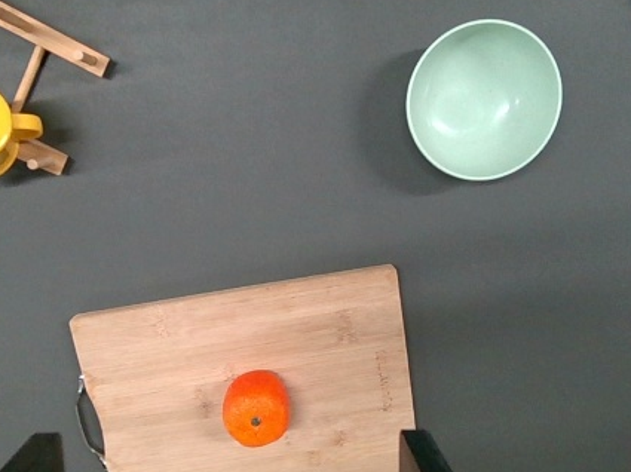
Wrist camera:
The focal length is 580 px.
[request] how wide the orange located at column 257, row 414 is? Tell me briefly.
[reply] Looks like 6.3 centimetres.
